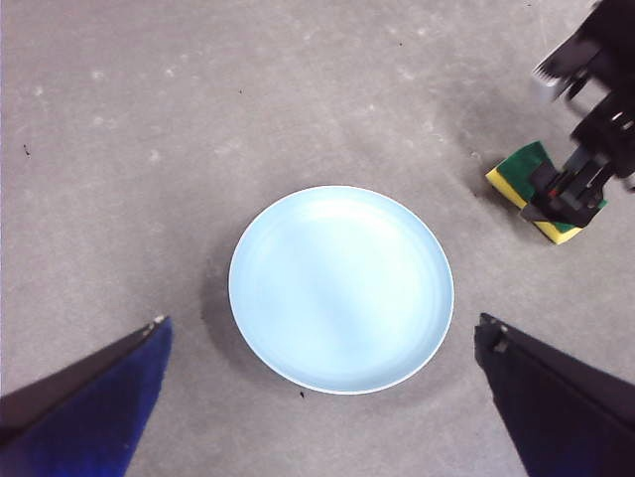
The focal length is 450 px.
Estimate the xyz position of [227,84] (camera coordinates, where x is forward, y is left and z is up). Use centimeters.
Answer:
(54.6, 11.8, 18.7)

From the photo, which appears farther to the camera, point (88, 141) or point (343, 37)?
point (343, 37)

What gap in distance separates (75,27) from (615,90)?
1.981 feet

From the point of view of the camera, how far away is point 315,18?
0.619 metres

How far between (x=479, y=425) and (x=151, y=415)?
2.35 inches

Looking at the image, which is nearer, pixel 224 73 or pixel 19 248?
pixel 19 248

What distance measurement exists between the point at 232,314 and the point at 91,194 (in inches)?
7.69

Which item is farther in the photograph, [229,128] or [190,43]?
[190,43]

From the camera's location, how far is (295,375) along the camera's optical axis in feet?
1.202

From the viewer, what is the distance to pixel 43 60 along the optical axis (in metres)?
0.541

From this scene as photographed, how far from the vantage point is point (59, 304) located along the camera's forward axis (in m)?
0.399

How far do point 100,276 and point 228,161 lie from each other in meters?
0.173

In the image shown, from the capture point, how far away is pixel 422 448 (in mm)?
368

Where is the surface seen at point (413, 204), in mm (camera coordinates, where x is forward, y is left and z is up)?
(483, -95, 38)

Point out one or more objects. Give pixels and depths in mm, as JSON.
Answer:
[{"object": "cloth", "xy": [524, 174], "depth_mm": 470}]

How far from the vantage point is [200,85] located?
542mm

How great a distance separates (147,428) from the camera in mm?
75

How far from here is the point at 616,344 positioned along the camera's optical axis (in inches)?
16.71
